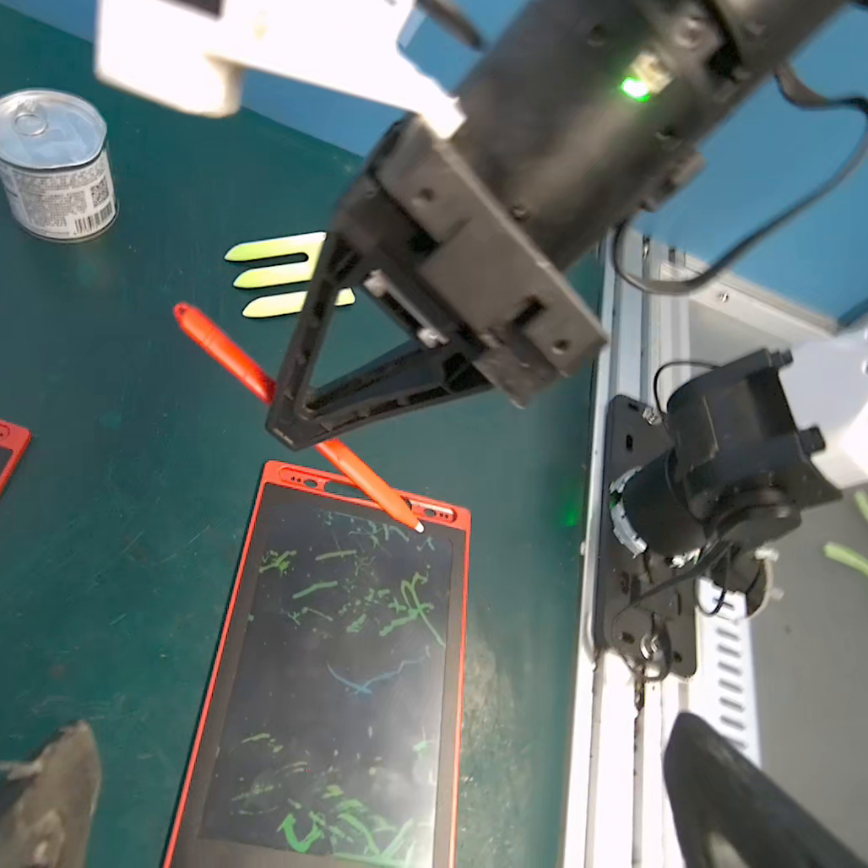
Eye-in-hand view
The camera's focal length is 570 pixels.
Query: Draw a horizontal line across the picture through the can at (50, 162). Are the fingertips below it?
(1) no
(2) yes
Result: 2
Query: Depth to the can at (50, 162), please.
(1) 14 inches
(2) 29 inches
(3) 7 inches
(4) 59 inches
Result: 1
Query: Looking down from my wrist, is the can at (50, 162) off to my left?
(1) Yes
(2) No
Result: 1
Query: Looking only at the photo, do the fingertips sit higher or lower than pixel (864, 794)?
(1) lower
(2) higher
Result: 2
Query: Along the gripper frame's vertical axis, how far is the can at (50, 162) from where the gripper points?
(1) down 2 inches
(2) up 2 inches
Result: 2
